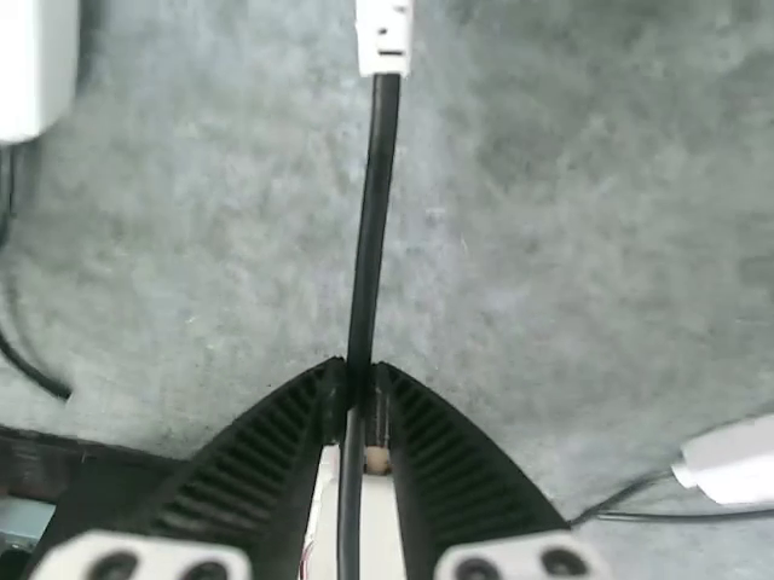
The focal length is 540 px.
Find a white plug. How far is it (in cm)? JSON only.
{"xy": [727, 462], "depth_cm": 21.7}
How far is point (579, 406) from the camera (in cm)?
21.7
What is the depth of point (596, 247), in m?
0.165
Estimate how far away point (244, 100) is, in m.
0.138
